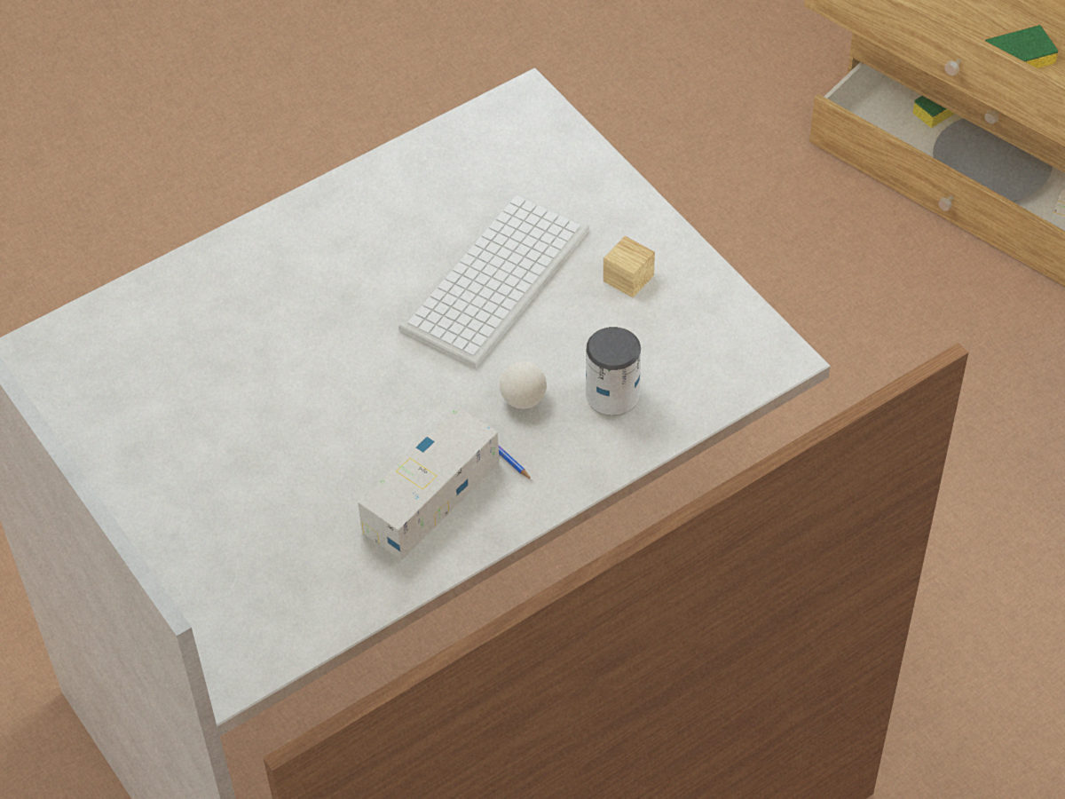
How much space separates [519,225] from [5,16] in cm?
207.7

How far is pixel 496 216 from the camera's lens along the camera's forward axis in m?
3.35

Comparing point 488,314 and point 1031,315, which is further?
point 1031,315

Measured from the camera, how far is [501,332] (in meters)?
3.22

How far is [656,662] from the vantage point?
2.95 m

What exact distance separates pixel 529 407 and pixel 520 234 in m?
0.32

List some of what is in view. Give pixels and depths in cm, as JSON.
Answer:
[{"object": "ball", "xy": [523, 384], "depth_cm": 310.5}, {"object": "cube", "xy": [628, 266], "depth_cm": 323.5}]

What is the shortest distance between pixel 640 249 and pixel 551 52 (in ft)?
5.63

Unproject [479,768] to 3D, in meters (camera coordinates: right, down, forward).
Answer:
(-0.066, 0.458, 2.849)

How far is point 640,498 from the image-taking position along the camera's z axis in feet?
13.73

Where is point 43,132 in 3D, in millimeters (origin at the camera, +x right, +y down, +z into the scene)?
(-1015, -554, 4770)

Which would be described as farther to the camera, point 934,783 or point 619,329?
point 934,783

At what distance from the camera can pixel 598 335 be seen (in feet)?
10.13

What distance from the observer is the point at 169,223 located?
4.61m

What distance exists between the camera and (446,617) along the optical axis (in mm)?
4040

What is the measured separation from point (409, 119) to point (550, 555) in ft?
3.69

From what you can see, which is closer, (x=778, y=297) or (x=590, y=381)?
(x=590, y=381)

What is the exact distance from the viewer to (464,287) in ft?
10.71
